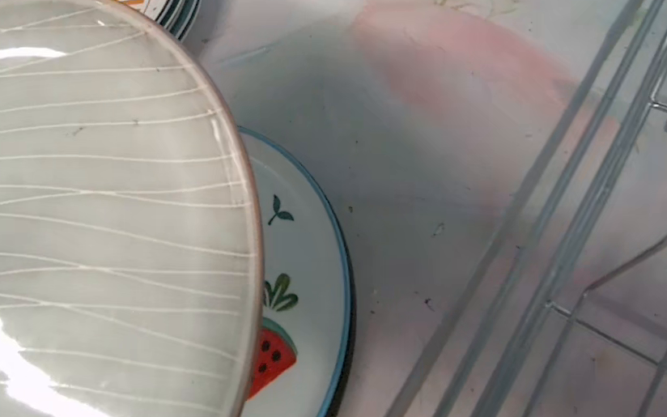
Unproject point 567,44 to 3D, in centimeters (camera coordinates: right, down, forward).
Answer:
(13.2, -9.2, 34.8)

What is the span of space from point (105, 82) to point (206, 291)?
0.253ft

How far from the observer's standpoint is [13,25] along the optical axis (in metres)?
0.179

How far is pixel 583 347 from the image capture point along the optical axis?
0.910ft

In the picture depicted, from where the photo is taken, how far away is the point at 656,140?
1.037ft

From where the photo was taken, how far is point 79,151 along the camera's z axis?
178mm

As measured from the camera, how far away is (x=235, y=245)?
6.19 inches

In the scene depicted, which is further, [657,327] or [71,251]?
[657,327]

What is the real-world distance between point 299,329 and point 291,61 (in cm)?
18.3

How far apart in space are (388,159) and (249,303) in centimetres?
19.6

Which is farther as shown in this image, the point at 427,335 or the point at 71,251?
the point at 427,335

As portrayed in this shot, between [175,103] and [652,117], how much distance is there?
262 mm

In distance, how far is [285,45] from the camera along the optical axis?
1.256 feet

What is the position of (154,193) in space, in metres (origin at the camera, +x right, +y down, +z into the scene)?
(-0.059, -0.004, 0.172)

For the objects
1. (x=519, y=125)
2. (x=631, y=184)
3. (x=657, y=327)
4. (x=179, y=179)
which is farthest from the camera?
(x=519, y=125)

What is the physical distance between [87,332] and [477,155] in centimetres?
23.0

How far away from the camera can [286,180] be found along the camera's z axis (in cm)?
30.5

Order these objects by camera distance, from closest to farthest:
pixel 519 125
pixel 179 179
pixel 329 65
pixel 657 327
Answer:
pixel 179 179
pixel 657 327
pixel 519 125
pixel 329 65

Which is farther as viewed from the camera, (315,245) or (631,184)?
(631,184)

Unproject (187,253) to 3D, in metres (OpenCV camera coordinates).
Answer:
(-0.046, 0.013, 0.166)

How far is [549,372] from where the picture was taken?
27.5 centimetres

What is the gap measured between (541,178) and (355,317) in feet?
0.398

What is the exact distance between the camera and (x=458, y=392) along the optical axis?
273mm
